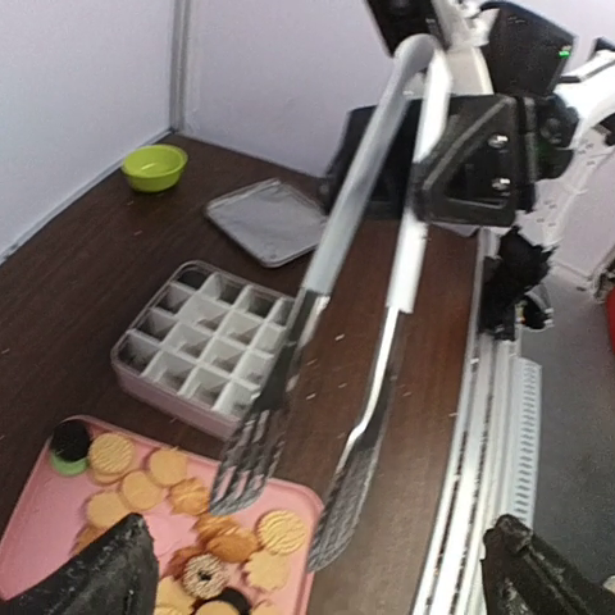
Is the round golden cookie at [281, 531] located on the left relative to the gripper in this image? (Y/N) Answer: Y
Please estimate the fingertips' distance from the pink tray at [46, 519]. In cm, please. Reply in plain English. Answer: Distance from the claw tips to the pink tray at [46, 519] is estimated at 40.7 centimeters.
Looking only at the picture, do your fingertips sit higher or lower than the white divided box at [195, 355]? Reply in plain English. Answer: The fingertips are lower in the picture.
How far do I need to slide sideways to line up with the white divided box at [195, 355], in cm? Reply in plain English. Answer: Lining my fingers up with the white divided box at [195, 355] takes a sideways move of 14.4 centimeters to the left.
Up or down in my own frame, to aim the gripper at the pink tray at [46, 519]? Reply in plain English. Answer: In the gripper's own frame, pointing straight at the pink tray at [46, 519] requires the gripper to move down.
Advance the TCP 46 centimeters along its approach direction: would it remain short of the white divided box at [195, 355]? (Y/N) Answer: N
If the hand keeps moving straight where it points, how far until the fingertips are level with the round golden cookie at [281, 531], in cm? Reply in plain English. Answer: Only counting the approach direction, the round golden cookie at [281, 531] is forward of the fingertip plane by 21.0 centimeters.
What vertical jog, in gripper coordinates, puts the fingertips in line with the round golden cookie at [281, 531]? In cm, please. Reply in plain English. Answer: For the arm to point straight at the round golden cookie at [281, 531], its up/down shift in gripper coordinates is 26.6 centimeters down.
